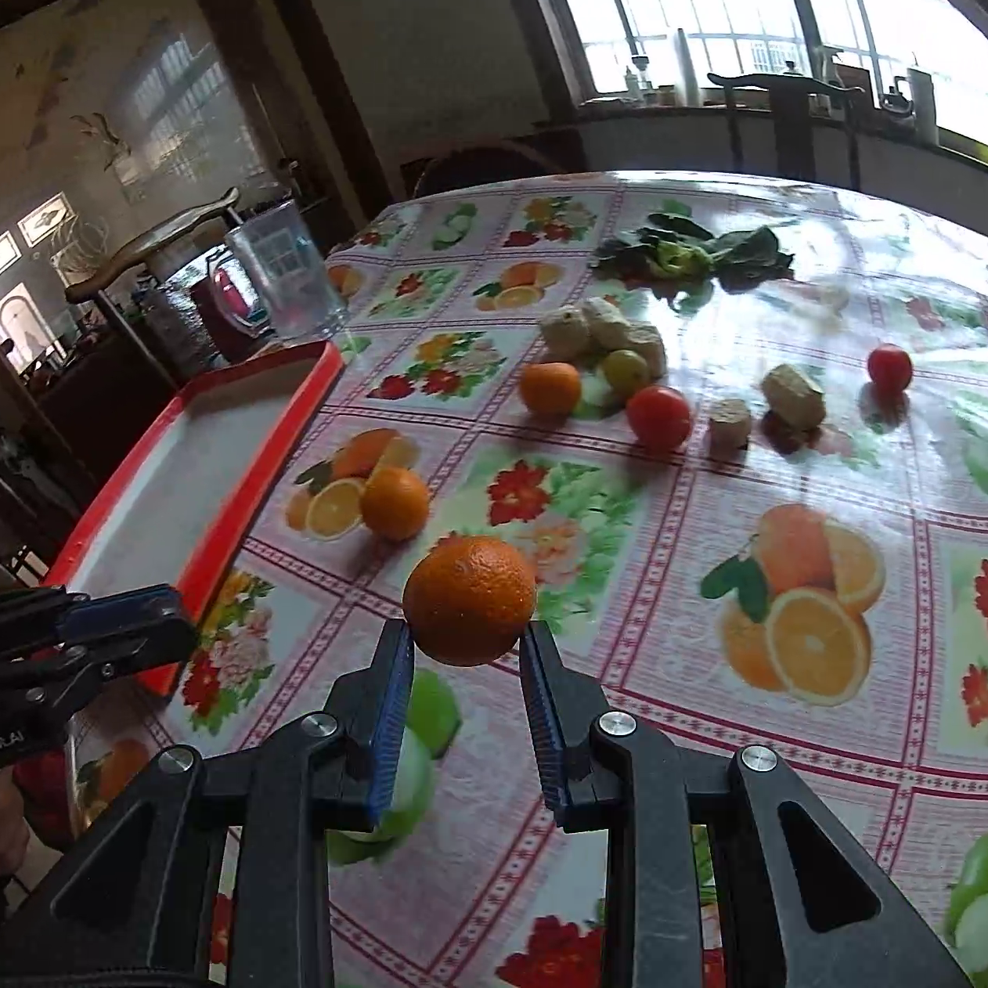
If the greenish fruit seen at (434, 717) were perfectly sharp in this shot, would any blur on the orange seen at (470, 600) come from it being in front of the focus or behind the focus?
in front of the focus
If the gripper always grabs whichever remaining object is closest to the camera, would it grab the orange seen at (470, 600) earlier than the greenish fruit seen at (434, 717)?
yes
